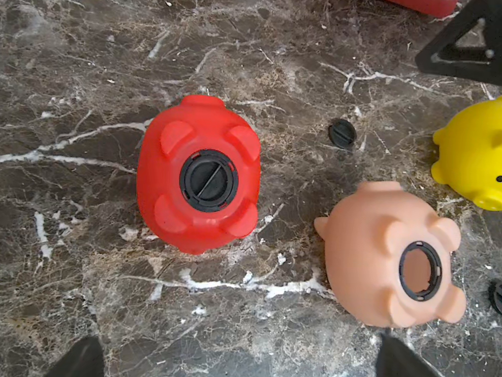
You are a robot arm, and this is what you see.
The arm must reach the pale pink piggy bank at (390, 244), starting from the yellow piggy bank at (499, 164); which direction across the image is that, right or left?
left

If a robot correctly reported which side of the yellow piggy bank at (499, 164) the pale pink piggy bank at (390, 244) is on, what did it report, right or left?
left

